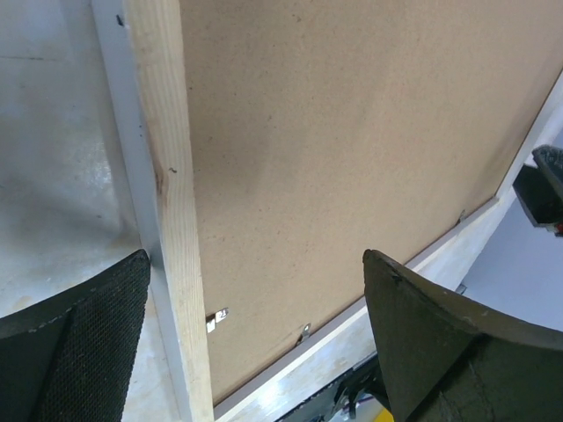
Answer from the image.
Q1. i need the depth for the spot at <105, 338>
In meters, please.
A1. Roughly 0.098 meters.

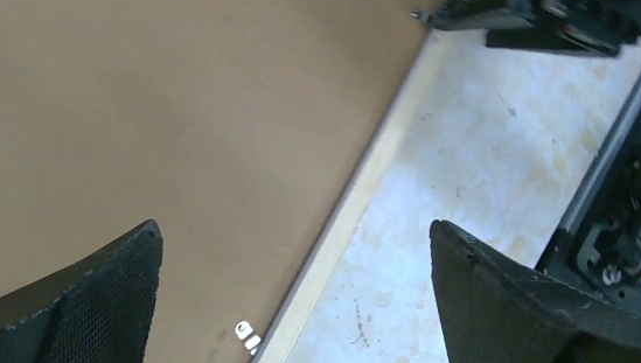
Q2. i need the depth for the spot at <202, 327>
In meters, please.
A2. Roughly 0.285 meters.

